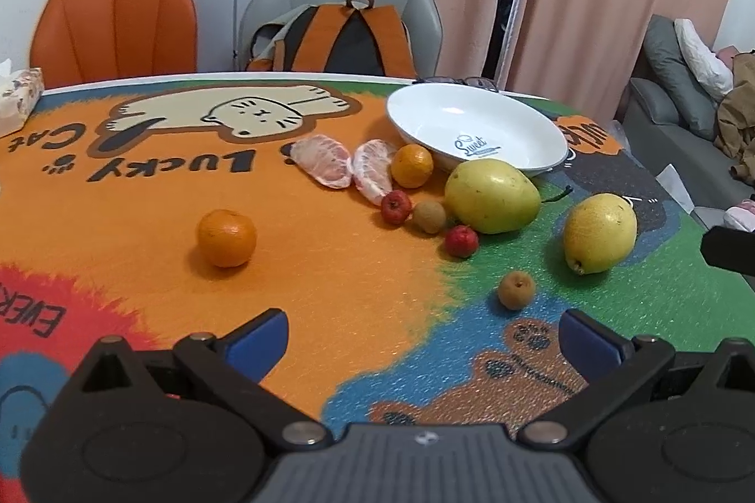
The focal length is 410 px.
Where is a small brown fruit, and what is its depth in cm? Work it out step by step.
Location: (517, 290)
Endpoints: (502, 305), (530, 276)
Size in pixels = √((530 − 502)² + (305 − 276)²) = 40 px
Real size ≈ 2.8 cm
Distance from the camera = focal length × real size / size in pixels = 410 × 2.8 / 40 = 28.7 cm
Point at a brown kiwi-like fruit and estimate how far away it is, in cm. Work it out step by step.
Location: (430, 215)
Endpoints: (411, 217), (447, 217)
Size in pixels = 447 − 411 = 36 px
Real size ≈ 2.8 cm
Distance from the camera = focal length × real size / size in pixels = 410 × 2.8 / 36 = 31.9 cm
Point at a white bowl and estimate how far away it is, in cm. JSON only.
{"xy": [477, 123], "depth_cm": 50.4}
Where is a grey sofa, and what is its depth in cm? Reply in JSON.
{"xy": [707, 104], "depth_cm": 172.6}
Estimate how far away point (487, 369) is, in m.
0.243
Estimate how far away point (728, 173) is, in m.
1.506
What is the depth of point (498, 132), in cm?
50.0
